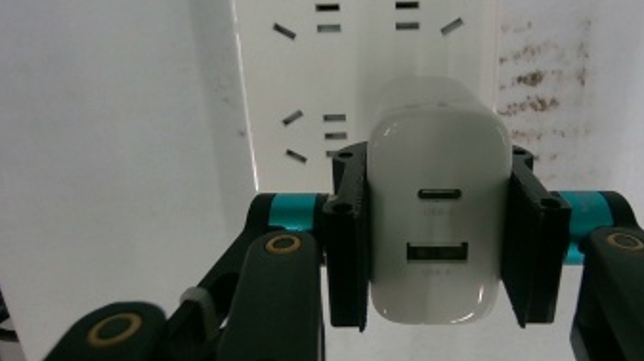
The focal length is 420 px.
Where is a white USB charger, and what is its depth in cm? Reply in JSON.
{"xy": [440, 232], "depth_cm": 9.2}
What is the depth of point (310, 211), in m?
0.088
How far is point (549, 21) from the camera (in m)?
0.162
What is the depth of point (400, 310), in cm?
9.9
